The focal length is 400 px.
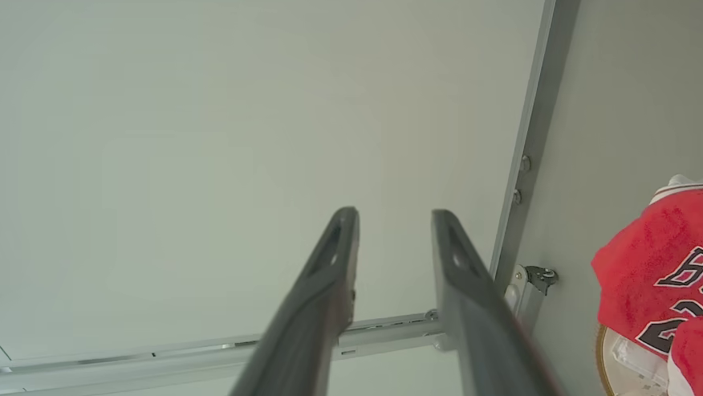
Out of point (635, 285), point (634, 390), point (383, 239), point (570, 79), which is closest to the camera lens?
point (635, 285)

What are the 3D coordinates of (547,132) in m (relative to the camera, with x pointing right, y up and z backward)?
(0.417, 0.138, -0.804)

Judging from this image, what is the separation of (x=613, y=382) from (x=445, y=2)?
1.985ft

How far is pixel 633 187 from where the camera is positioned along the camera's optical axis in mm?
581

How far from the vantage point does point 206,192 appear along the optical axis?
77.6 centimetres

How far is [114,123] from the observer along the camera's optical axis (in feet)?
2.24

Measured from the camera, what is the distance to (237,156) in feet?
2.45

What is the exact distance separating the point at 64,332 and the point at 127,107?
0.58m

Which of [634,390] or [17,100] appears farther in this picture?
[17,100]

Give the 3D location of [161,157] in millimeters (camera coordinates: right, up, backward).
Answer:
(-338, 74, -727)

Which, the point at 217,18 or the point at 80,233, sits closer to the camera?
the point at 217,18

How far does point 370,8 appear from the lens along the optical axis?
0.63 meters

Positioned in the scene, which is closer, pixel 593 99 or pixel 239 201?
pixel 593 99

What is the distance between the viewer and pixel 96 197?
751mm

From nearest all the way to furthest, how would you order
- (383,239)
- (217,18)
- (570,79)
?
(217,18)
(570,79)
(383,239)

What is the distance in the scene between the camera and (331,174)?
0.79 metres

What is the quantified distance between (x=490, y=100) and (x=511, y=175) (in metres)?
0.19

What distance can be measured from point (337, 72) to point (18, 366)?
942mm

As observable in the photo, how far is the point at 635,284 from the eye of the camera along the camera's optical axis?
40.6 centimetres

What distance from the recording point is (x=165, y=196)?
76.8cm

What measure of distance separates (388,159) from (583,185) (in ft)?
1.21

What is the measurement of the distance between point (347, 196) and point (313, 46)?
302mm

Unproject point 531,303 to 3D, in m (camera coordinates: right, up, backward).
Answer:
(0.432, -0.253, -0.921)
